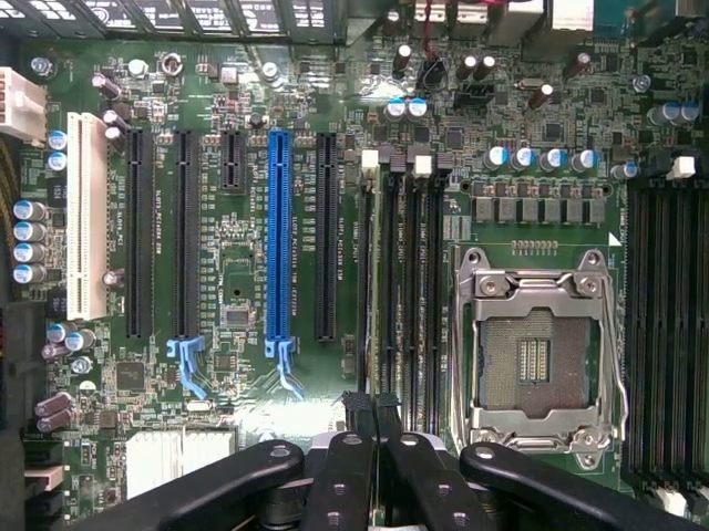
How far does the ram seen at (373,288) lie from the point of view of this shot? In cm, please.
Around 19 cm.
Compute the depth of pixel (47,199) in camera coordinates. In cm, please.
19 cm, roughly.
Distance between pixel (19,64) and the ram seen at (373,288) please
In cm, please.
Approximately 18 cm.
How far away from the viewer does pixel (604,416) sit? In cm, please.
The camera is 20 cm from pixel (604,416).
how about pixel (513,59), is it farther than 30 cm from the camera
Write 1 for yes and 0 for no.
0
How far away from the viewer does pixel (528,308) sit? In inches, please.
It's roughly 8 in from the lens.
